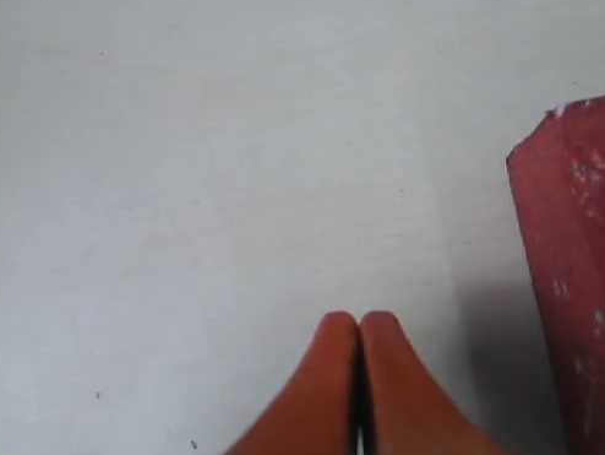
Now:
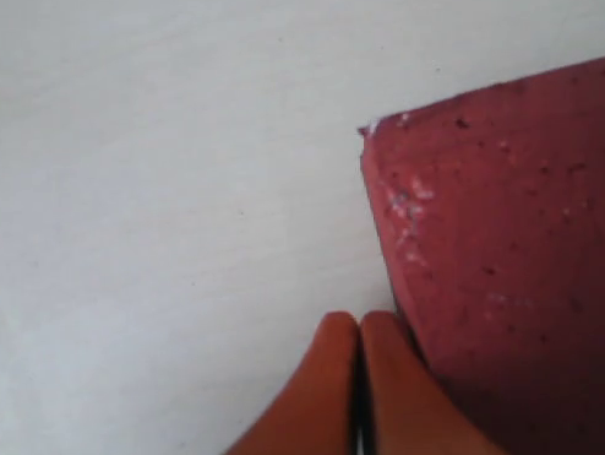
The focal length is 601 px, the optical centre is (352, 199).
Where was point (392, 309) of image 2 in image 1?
[523, 280]
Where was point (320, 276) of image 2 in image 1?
[463, 249]
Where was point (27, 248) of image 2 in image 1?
[230, 208]
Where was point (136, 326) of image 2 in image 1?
[312, 277]
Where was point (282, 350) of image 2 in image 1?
[429, 306]
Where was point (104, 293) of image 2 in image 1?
[288, 249]
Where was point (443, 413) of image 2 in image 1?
on the gripper
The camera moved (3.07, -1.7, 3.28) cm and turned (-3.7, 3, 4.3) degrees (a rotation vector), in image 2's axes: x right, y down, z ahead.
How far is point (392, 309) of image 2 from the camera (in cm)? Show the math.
In image 1: (523, 280)
Lens distortion: small
Corrected for the turn = (523, 280) rotated by (3.7, -3, -4.3) degrees = (493, 228)
Parallax in x = 493 - 392 = 101 px
Pixels from centre = 493 - 352 = 141 px
Depth = (focal length * move right - pixels from centre * move ahead) / parallax = (601 * 3.07 - 141 * 3.28) / 101 = (1845.07 - 462.48) / 101 = 1382.59 / 101 = 13.7 cm
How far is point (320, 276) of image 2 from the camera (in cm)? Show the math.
In image 1: (463, 249)
Lens distortion: small
Corrected for the turn = (463, 249) rotated by (3.7, -3, -4.3) degrees = (432, 203)
Parallax in x = 432 - 320 = 112 px
Pixels from centre = 432 - 352 = 80 px
Depth = (focal length * move right - pixels from centre * move ahead) / parallax = (601 * 3.07 - 80 * 3.28) / 112 = (1845.07 - 262.4) / 112 = 1582.67 / 112 = 14.1 cm
